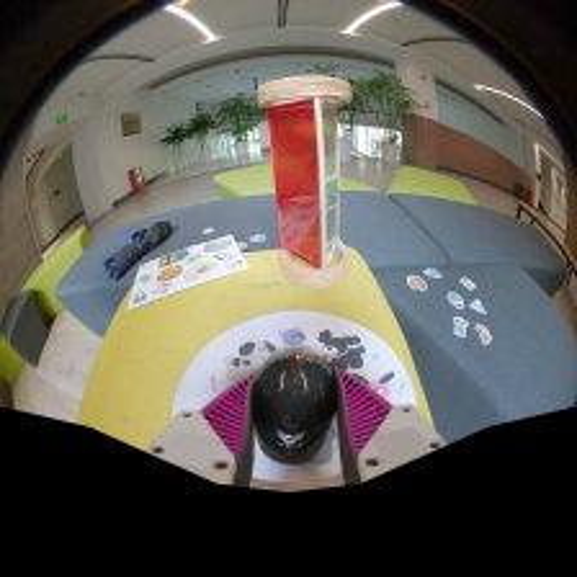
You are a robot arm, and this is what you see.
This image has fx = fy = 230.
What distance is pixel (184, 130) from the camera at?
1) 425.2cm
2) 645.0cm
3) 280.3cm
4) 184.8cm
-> 1
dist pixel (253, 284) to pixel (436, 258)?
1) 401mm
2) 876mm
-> 1
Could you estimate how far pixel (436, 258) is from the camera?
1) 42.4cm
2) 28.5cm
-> 1
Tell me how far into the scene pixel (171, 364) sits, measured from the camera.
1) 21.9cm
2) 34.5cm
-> 1
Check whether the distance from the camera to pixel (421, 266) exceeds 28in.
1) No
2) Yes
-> 1
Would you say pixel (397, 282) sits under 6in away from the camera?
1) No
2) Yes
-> 1
